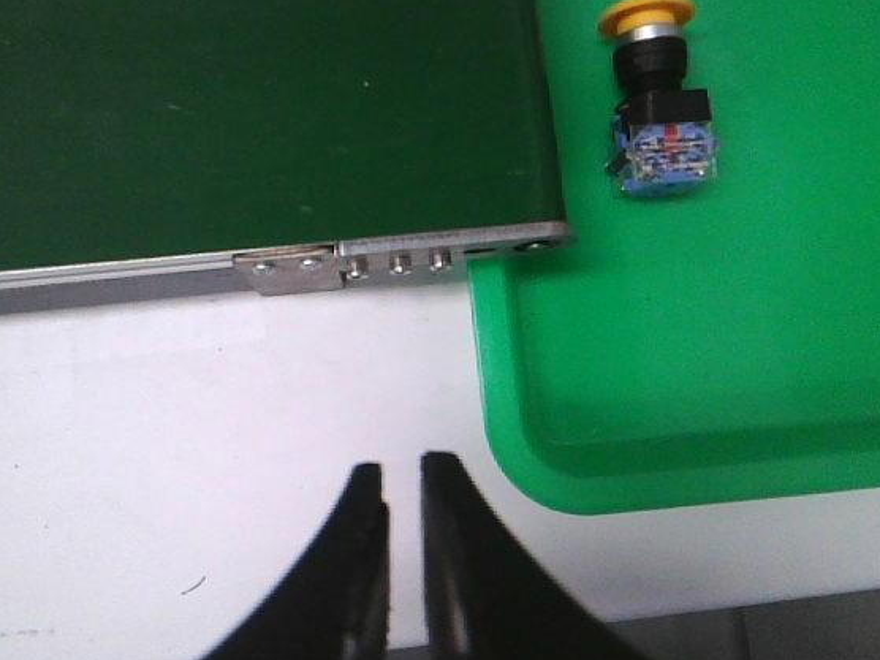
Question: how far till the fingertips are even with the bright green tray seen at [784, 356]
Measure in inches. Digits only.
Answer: 7.2

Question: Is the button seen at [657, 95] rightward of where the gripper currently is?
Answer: yes

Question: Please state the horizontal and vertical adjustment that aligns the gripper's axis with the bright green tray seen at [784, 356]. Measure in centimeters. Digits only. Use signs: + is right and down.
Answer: 15.0, 5.6

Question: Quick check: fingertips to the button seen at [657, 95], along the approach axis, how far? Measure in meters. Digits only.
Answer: 0.209

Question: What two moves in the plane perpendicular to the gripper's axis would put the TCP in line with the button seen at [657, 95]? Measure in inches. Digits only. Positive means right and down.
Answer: 3.8, -1.7

